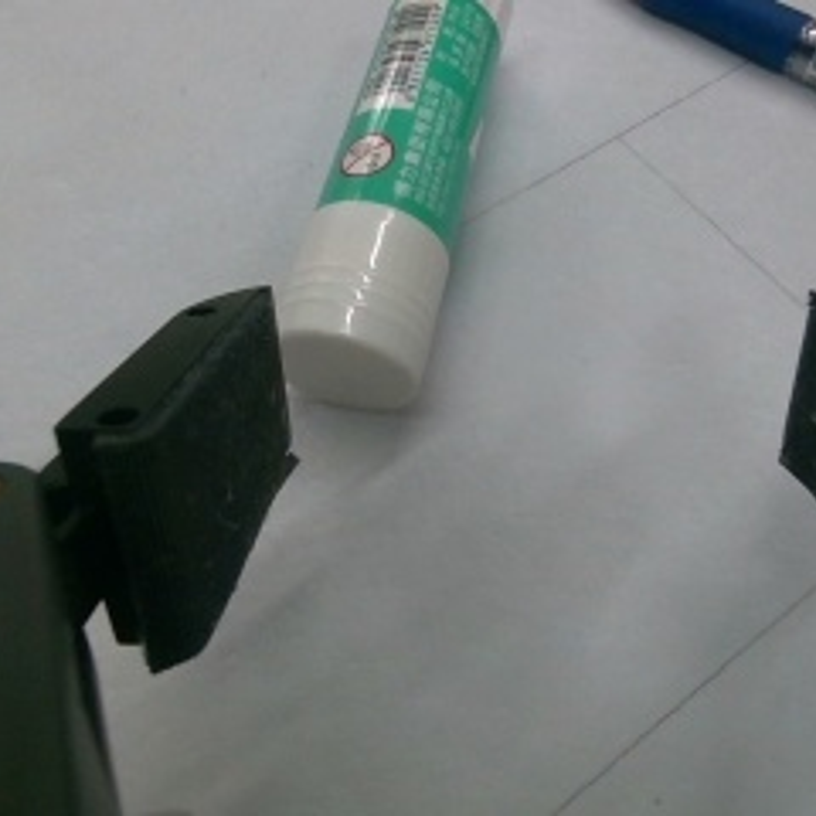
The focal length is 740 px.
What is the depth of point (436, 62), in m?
0.14
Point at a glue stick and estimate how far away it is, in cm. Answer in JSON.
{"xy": [362, 290], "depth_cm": 11.4}
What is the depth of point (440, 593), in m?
0.12
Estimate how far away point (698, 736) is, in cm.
10.7
